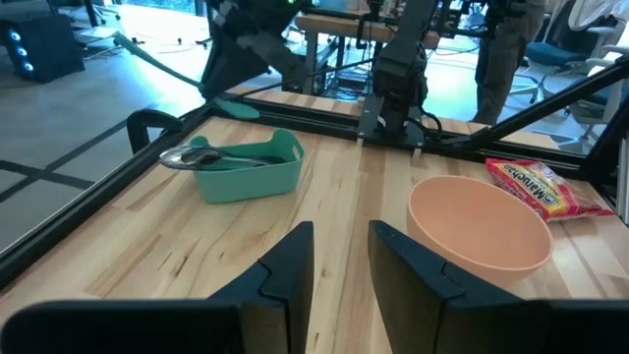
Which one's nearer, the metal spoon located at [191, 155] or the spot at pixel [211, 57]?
spot at pixel [211, 57]
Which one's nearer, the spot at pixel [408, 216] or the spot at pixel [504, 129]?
spot at pixel [408, 216]
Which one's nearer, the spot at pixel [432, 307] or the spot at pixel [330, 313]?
spot at pixel [432, 307]
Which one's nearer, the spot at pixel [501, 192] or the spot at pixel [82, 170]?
spot at pixel [501, 192]
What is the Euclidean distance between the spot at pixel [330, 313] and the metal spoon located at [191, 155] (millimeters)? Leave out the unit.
252
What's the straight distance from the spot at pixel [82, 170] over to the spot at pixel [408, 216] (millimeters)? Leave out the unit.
2174
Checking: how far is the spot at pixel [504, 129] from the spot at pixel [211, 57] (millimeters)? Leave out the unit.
485
